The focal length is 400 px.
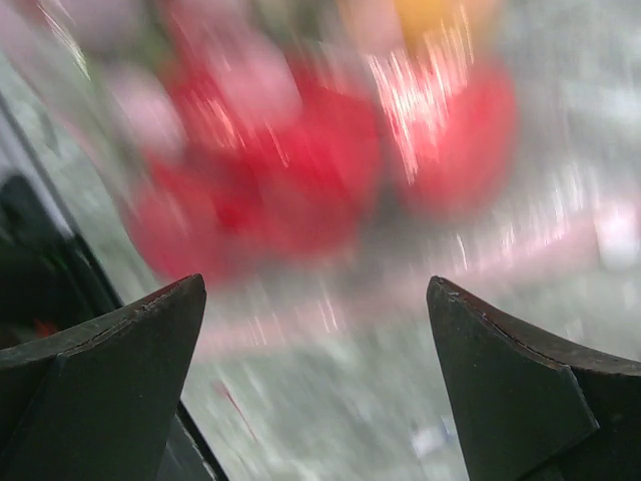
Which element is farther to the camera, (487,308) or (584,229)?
(584,229)

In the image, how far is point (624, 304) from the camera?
179 mm

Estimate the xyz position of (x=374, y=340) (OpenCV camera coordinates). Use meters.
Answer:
(0.025, 0.056, 0.218)

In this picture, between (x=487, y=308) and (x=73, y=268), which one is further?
(x=73, y=268)

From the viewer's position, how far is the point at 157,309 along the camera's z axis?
0.111 m

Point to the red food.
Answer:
(300, 170)

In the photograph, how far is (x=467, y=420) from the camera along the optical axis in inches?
4.25

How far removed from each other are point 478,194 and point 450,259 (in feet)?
0.119

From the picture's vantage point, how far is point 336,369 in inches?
8.82

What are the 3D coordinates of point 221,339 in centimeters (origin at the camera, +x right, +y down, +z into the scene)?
(-6.8, 6.4, 25.2)

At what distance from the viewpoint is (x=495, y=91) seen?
204mm

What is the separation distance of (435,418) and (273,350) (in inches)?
3.88

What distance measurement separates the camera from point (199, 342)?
25.7 centimetres

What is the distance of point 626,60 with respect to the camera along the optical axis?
18.5cm

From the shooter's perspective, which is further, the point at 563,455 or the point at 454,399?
the point at 454,399

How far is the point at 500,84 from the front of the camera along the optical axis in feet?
0.668

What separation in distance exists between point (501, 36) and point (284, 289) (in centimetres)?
18.3

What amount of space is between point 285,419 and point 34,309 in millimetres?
200
